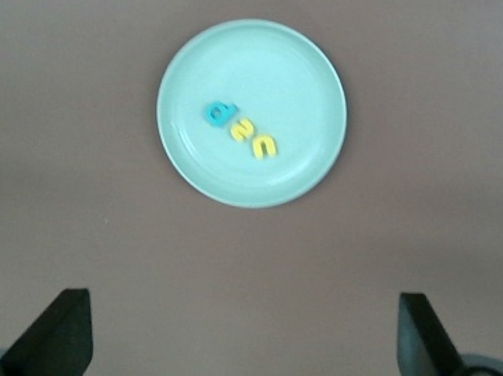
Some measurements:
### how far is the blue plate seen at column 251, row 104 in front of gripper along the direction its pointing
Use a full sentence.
In the gripper's forward direction, the gap from the tips to the blue plate seen at column 251, row 104 measures 16.1in.

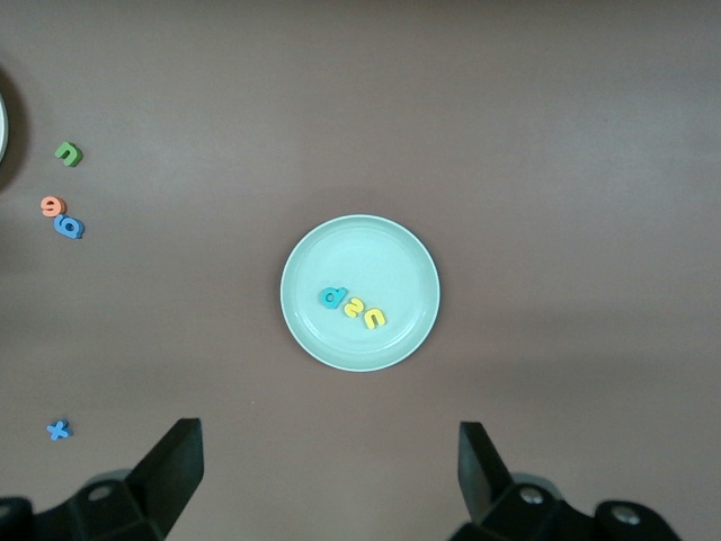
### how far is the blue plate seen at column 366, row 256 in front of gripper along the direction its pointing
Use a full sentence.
In the gripper's forward direction, the gap from the tips to the blue plate seen at column 366, row 256 measures 15.7in.

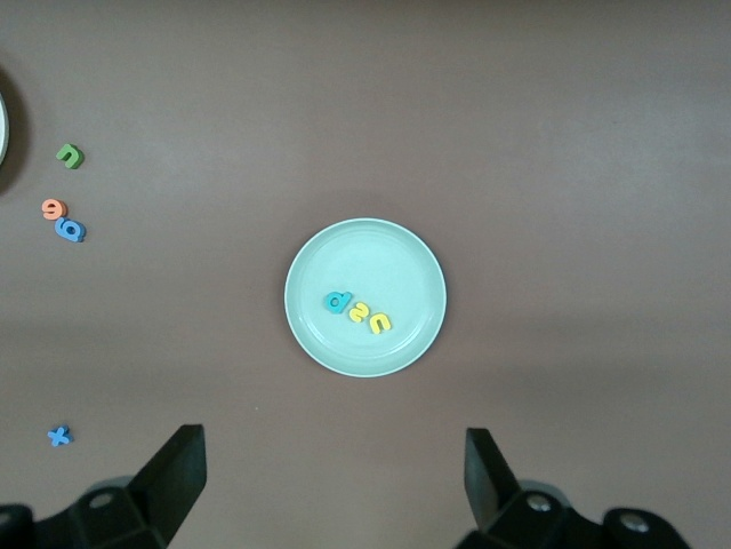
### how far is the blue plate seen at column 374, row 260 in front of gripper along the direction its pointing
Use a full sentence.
In the gripper's forward direction, the gap from the tips to the blue plate seen at column 374, row 260 measures 15.7in.

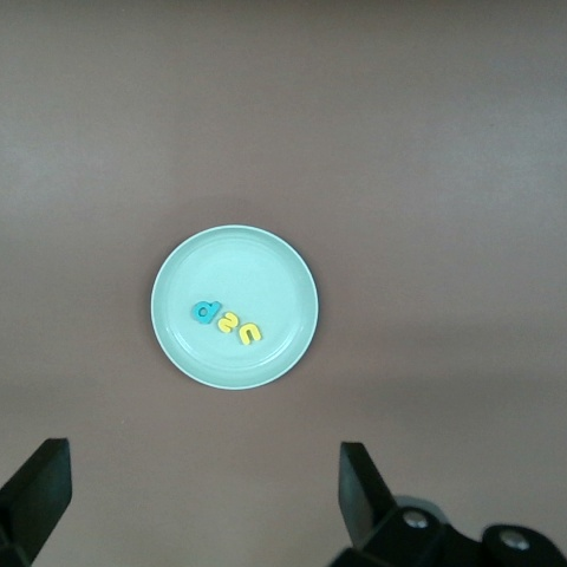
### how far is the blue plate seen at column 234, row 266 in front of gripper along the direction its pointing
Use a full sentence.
In the gripper's forward direction, the gap from the tips to the blue plate seen at column 234, row 266 measures 15.7in.

